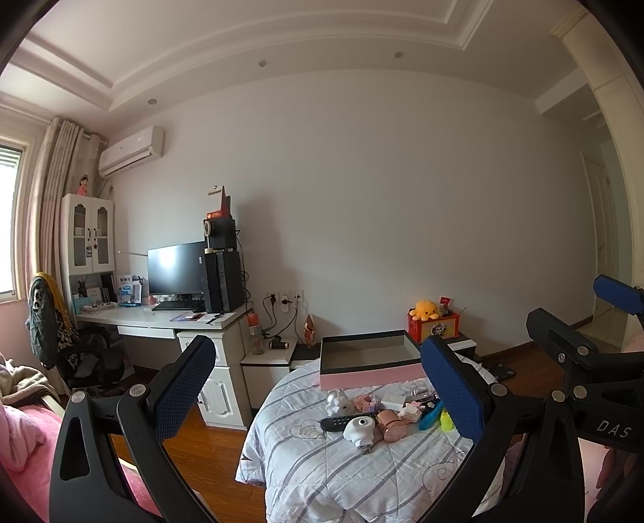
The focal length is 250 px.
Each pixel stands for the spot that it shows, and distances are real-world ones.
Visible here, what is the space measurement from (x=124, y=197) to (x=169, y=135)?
72.9 centimetres

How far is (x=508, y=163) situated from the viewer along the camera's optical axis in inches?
60.59

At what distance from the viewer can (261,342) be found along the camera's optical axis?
1.449 m

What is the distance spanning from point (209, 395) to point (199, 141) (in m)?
1.883

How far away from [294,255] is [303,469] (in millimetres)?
1433

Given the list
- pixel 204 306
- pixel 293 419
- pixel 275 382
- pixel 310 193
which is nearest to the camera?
pixel 293 419

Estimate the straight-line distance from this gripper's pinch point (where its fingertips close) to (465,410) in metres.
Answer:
0.086

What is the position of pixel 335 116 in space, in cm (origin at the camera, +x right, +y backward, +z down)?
(15.4, -163.2, -111.4)

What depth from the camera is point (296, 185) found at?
166.0 centimetres

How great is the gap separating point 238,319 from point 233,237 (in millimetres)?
528

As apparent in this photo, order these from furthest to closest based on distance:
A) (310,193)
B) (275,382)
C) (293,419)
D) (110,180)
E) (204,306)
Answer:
1. (110,180)
2. (310,193)
3. (204,306)
4. (275,382)
5. (293,419)

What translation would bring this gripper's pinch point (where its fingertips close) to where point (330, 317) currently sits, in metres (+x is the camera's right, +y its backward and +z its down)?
(0.101, -1.534, 0.324)

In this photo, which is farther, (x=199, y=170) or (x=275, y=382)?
(x=199, y=170)

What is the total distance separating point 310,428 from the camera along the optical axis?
398 millimetres

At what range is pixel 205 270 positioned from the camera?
135.0 centimetres

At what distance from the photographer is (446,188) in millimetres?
1592

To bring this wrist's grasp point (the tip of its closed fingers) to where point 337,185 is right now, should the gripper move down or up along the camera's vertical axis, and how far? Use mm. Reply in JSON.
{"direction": "up", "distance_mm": 580}

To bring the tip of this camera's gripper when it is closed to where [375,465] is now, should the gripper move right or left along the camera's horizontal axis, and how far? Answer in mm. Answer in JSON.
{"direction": "right", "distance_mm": 92}

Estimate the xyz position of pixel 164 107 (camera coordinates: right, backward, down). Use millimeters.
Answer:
(-1438, -1680, -1494)

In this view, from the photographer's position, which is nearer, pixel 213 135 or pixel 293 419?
pixel 293 419

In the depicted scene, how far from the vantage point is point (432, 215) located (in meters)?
1.605

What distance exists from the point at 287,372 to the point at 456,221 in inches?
60.38

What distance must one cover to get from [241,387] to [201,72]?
2.275 metres

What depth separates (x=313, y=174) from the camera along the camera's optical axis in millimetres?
1652

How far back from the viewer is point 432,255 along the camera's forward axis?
1.611m

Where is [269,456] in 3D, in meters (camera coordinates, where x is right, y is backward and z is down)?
(-0.083, -0.346, 0.347)

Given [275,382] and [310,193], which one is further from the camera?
[310,193]
